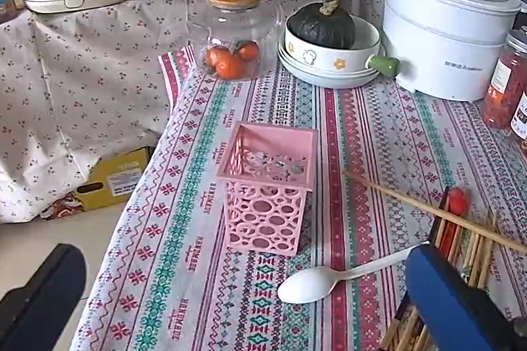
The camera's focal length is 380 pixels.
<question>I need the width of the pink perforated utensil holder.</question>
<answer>The pink perforated utensil holder is roughly 6.5 centimetres across.</answer>
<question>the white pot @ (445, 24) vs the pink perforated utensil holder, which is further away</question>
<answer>Checking the white pot @ (445, 24) against the pink perforated utensil holder, the farther from the camera turns out to be the white pot.</answer>
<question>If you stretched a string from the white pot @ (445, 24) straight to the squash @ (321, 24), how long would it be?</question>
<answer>The segment joining the white pot @ (445, 24) and the squash @ (321, 24) has a length of 18.2 centimetres.</answer>
